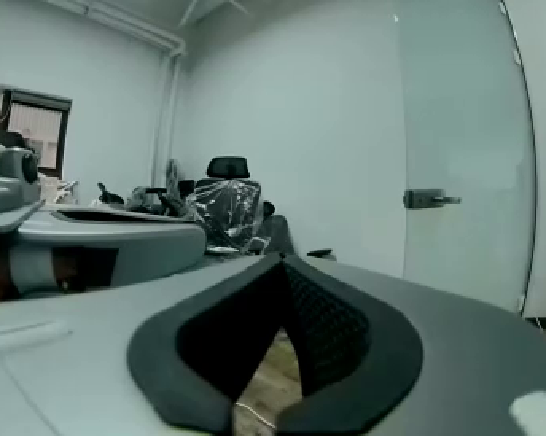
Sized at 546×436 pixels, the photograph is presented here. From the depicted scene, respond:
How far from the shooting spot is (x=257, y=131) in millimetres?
2185

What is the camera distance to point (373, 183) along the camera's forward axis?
1.66 metres

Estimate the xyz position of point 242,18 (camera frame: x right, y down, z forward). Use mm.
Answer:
(-394, -2284, 2136)

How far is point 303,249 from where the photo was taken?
204.0cm

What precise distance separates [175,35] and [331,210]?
9.276ft

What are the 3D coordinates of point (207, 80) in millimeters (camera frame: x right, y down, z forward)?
(-826, -1619, 2518)

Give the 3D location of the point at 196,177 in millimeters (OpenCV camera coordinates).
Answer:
(-888, -440, 2703)

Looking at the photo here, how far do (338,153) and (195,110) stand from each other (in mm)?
1919

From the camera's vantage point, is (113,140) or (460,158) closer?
(460,158)

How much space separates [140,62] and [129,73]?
221 millimetres

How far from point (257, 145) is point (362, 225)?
3.916 feet

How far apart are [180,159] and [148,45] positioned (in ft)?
5.16

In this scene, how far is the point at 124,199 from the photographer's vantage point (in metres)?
2.55

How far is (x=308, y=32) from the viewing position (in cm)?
173.1

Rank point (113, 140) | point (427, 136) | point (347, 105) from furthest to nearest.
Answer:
point (113, 140), point (347, 105), point (427, 136)

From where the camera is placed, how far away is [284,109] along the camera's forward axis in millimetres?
1987

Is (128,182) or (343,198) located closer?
(343,198)

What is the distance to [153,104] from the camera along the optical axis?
8.474 ft

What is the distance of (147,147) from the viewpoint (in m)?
2.64

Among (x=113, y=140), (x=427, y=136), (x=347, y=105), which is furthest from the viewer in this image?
(x=113, y=140)

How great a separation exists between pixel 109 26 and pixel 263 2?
1.90m

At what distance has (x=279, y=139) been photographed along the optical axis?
2.06m
